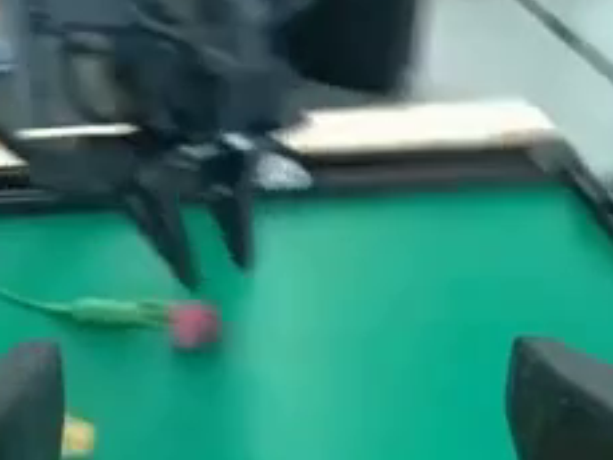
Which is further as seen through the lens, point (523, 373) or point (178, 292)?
point (178, 292)

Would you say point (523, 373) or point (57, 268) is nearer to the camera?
point (523, 373)

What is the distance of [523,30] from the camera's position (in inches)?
147.40

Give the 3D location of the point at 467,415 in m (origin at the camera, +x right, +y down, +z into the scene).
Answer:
(0.118, 0.140, 0.669)

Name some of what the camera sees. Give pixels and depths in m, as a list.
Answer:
- bud (188, 324): 0.696 m

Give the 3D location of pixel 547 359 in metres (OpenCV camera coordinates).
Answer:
(0.027, 0.015, 0.102)

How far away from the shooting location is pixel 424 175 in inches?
37.07

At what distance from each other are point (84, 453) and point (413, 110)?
0.624m

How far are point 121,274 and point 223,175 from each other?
11.15 inches

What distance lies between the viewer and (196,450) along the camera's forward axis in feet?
2.048

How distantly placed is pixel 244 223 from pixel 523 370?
1.612 ft

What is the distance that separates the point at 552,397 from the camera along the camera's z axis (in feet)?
0.325

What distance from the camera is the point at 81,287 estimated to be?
77.2 cm

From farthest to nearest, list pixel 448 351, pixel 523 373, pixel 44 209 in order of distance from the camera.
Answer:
pixel 44 209 > pixel 448 351 > pixel 523 373

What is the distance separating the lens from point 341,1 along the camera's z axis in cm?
299.4

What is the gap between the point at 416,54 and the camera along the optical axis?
3.154m

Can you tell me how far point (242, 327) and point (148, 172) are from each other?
0.941ft

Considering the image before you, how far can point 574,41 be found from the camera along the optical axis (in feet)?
11.955
